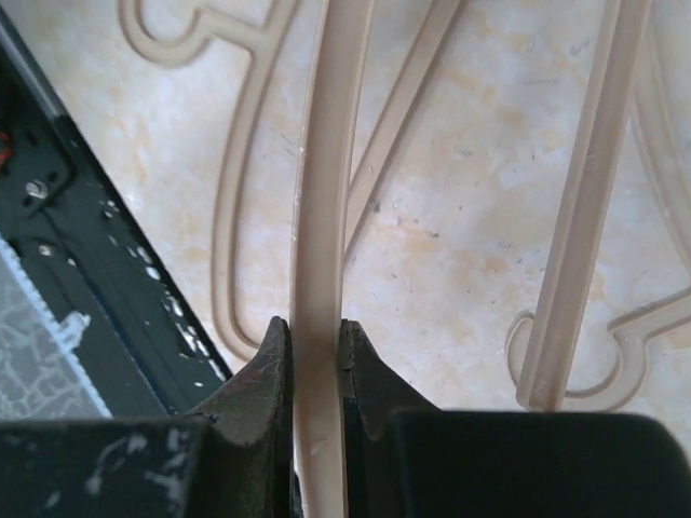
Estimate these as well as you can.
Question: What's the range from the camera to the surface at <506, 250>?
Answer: 287 mm

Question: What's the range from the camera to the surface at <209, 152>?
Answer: 333 mm

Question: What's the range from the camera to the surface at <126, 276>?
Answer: 369 mm

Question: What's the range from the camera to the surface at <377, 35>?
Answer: 287 mm

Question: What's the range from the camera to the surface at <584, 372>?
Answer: 287 mm

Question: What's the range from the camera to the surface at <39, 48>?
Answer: 359 mm

